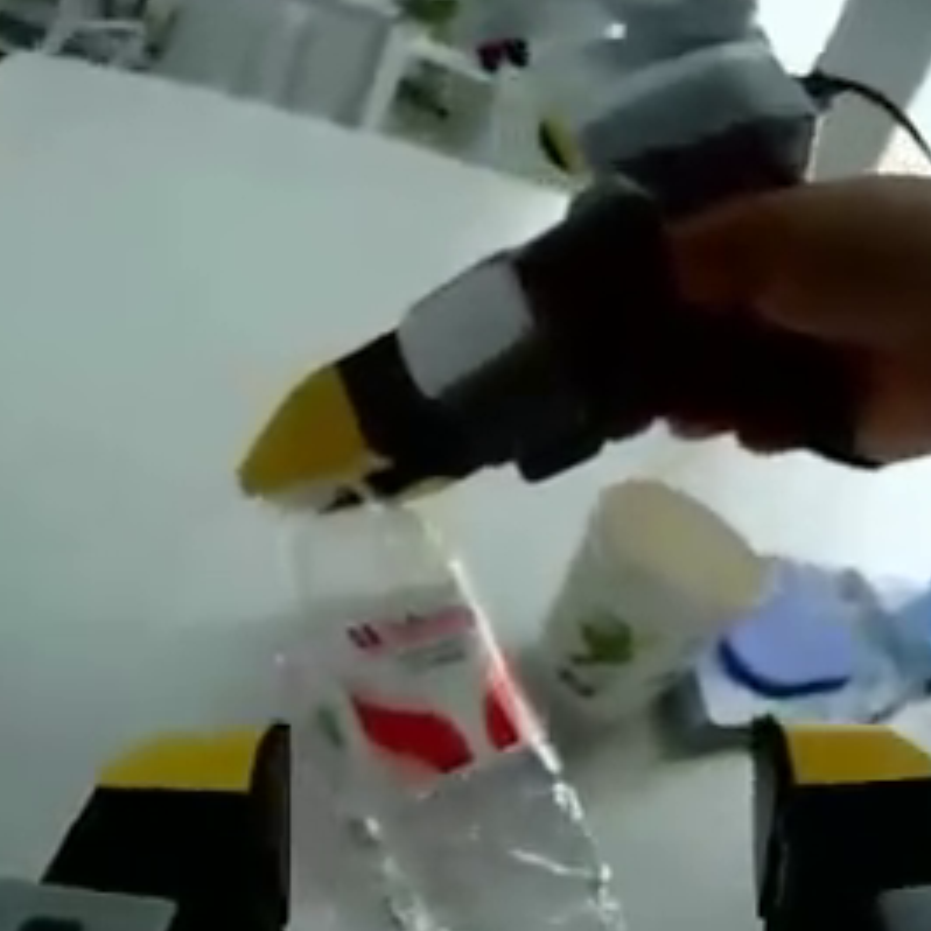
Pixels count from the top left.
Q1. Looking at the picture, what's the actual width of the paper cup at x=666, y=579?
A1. 5.7 cm.

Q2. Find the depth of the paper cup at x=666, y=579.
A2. 24.0 cm.

